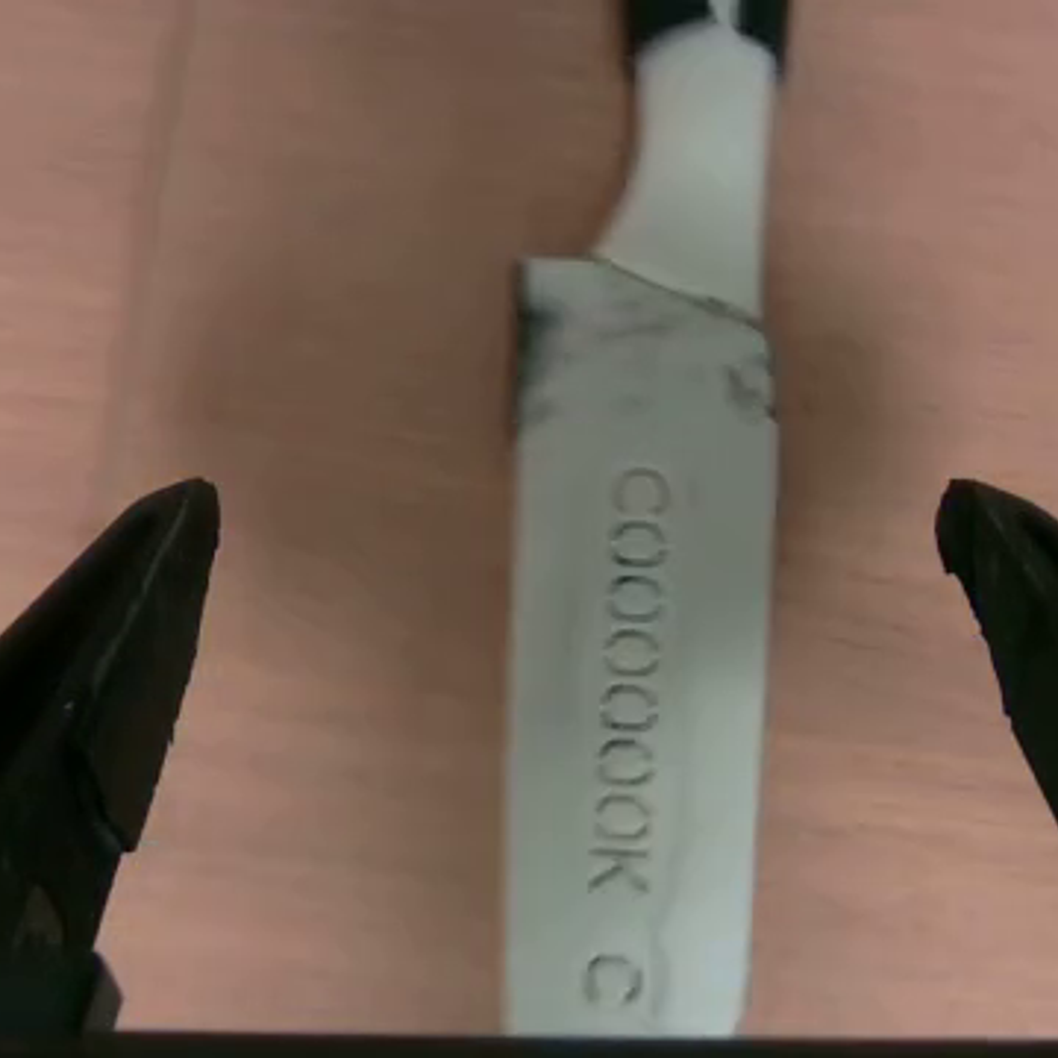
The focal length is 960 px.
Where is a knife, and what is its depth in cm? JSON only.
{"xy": [645, 357], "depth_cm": 17.8}
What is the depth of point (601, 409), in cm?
17.7
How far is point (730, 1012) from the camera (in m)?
0.173
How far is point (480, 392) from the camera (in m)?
0.190
